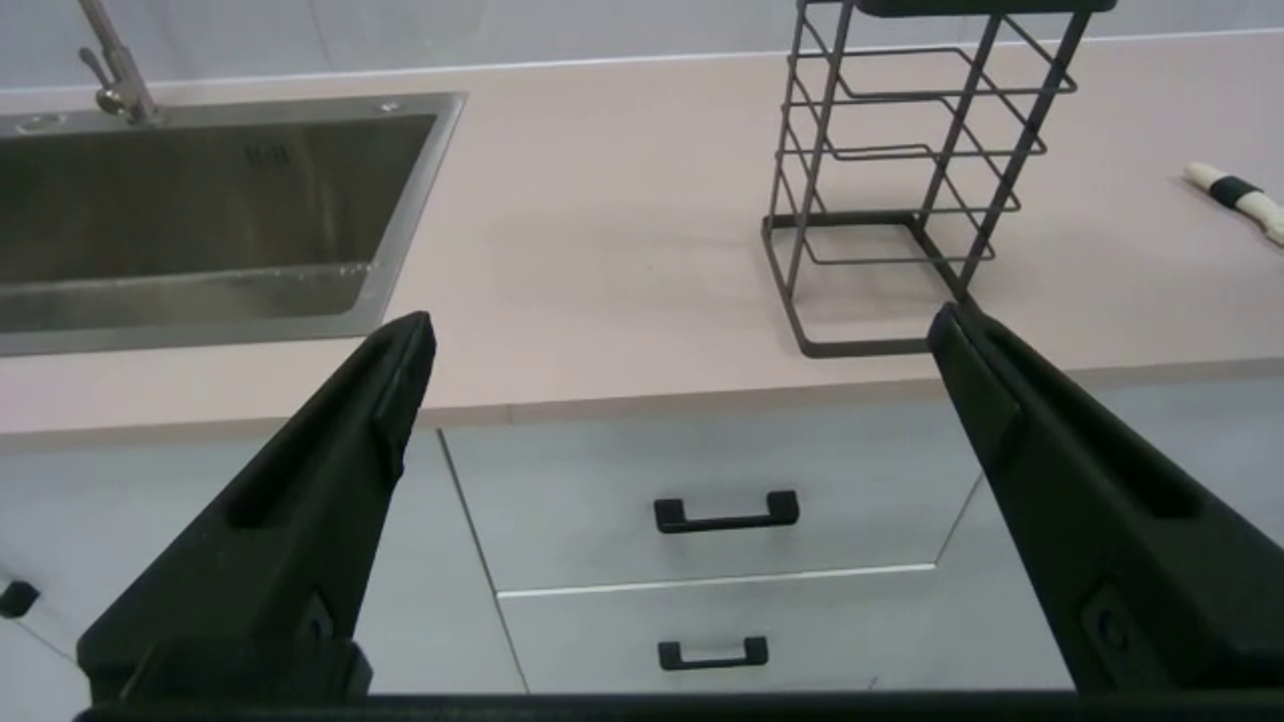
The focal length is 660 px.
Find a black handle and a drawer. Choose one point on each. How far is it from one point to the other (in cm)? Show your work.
Black handle: at (783, 500), depth: about 44.7 cm
Drawer: at (564, 482), depth: about 41.2 cm
Difference in the image plane: about 14.6 cm
Depth difference = 44.7 - 41.2 = 3.5 cm
Straight-line distance = sqrt(difference in the image plane^2 + depth difference^2) = sqrt(14.6^2 + 3.5^2) = 15.0 cm
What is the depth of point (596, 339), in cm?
40.7
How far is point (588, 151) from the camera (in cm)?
61.6
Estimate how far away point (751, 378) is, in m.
0.377
